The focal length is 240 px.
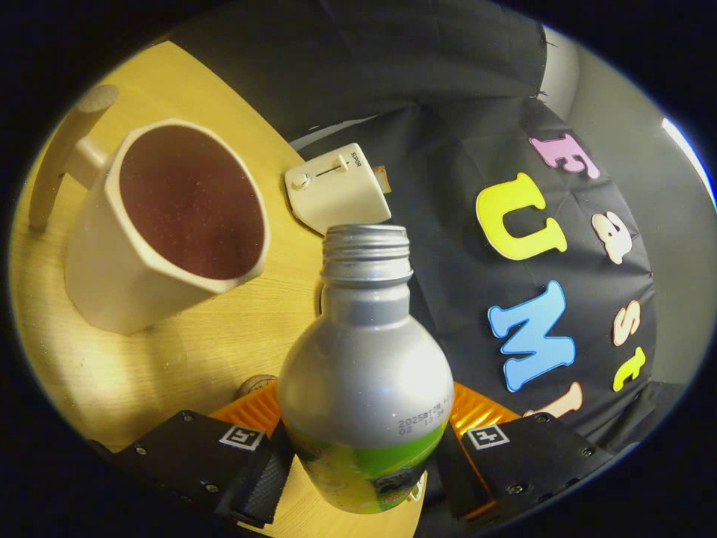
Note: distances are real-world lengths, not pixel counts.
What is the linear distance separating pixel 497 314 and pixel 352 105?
0.914 metres

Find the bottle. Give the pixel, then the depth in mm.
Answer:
(364,373), 66 mm

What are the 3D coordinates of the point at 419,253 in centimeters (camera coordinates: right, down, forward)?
(16.8, -4.9, 66.2)

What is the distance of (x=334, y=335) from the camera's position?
0.249 feet

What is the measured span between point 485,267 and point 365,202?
41.5 cm

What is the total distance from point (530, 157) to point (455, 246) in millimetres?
536

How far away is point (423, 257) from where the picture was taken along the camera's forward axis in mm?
657

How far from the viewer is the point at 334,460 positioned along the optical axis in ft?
0.203

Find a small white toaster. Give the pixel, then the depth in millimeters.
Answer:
[337, 186], 370 millimeters

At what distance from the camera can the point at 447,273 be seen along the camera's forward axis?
0.635 meters

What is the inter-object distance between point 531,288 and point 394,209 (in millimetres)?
483

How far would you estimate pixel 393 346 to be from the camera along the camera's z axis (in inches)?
2.86

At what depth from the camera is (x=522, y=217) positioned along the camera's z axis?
0.611 meters

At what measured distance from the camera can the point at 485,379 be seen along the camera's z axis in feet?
1.812

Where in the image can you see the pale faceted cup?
[166, 225]

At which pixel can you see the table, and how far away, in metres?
(191, 358), 0.110 metres

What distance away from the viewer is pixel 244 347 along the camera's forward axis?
157mm

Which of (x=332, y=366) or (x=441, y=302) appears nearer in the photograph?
(x=332, y=366)

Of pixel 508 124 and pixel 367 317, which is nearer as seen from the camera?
pixel 367 317

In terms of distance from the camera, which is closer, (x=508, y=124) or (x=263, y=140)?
(x=263, y=140)

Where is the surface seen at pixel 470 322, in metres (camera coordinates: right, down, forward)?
(0.300, 0.162, 0.596)
